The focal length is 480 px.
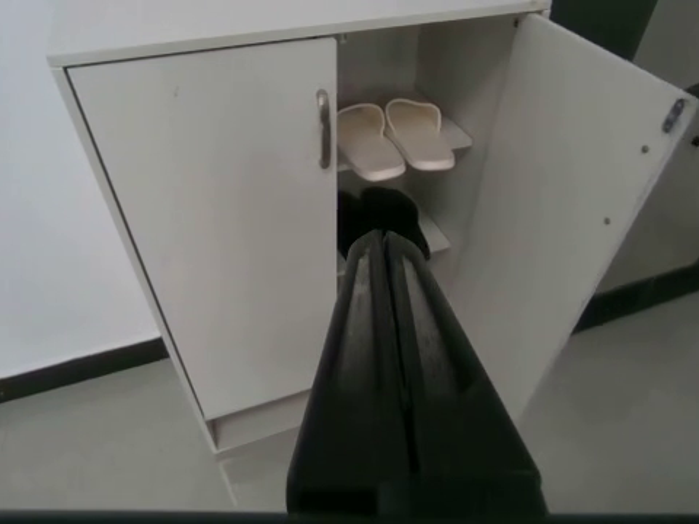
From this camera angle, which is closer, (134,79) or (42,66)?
(134,79)

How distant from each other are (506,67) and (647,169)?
0.785 ft

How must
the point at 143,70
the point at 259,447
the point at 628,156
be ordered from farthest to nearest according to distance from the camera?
the point at 259,447 → the point at 628,156 → the point at 143,70

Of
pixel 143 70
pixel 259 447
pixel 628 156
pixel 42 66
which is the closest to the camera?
pixel 143 70

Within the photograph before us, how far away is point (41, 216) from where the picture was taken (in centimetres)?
78.9

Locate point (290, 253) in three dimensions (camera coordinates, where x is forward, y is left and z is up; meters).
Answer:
(0.642, 0.080, 0.011)

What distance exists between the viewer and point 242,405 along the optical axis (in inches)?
33.40

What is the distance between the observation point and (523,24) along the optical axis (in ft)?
1.902

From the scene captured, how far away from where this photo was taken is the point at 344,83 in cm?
83.4

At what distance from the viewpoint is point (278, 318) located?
724 millimetres

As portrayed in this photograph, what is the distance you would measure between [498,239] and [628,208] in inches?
9.76

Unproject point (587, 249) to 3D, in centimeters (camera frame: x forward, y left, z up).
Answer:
(61.1, -30.3, 1.6)

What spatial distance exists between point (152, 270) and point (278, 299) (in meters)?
0.188

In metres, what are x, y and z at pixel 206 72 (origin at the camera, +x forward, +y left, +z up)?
(0.446, 0.134, 0.178)

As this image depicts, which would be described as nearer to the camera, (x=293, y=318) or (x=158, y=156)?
(x=158, y=156)

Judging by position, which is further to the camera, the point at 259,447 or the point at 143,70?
the point at 259,447

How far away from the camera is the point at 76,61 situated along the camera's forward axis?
0.398 metres

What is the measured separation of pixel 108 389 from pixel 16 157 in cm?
55.2

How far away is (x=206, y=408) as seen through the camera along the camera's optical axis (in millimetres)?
807

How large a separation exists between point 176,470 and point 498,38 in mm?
940

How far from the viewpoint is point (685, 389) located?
3.670ft

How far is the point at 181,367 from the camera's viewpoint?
70.3cm

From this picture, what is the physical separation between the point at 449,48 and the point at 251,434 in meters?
0.799
